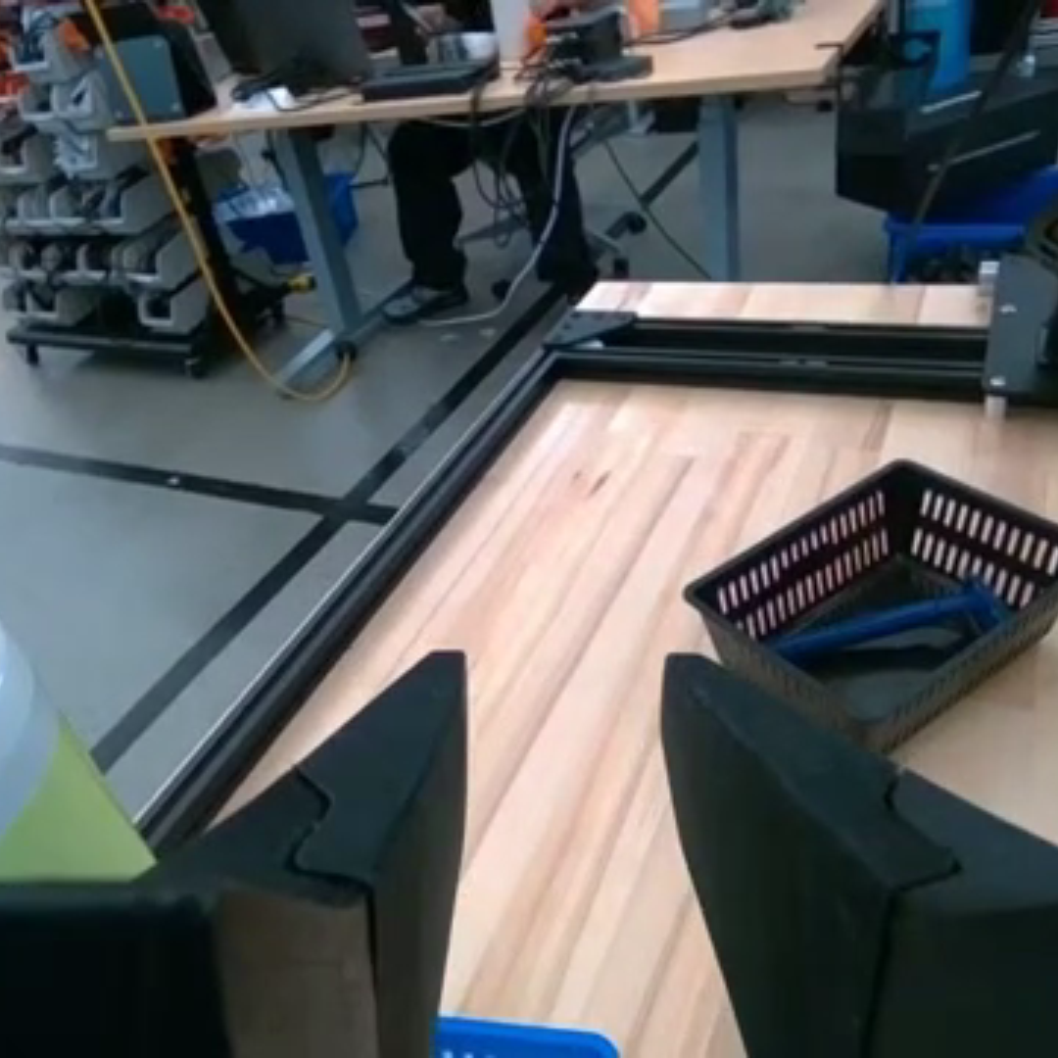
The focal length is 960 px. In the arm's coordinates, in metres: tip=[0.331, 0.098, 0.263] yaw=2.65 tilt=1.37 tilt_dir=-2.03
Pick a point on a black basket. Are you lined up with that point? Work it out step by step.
Black basket: pixel (909, 533)
Spot straight below the gripper: below the picture
Error right in the picture ≈ 0.182 m
Error up in the picture ≈ 0.346 m
Picture right, in the arm's axes = (cos(yaw), sin(yaw)) = (cos(2.65), sin(2.65)) = (-0.882, 0.472)
Picture up, in the arm's axes = (-sin(yaw), cos(yaw)) = (-0.472, -0.882)
Move = error right × picture right + error up × picture up = 0.182 × (-0.882, 0.472) + 0.346 × (-0.472, -0.882) = (-0.324, -0.219) m
Goal = tip + move = (0.331, 0.098) + (-0.324, -0.219) = (0.007, -0.121) m
Length of the move = √((-0.324)² + (-0.219)²) = 0.391 m
Lined up (within 0.02 m)? 0.391 ≥ 0.02, so no
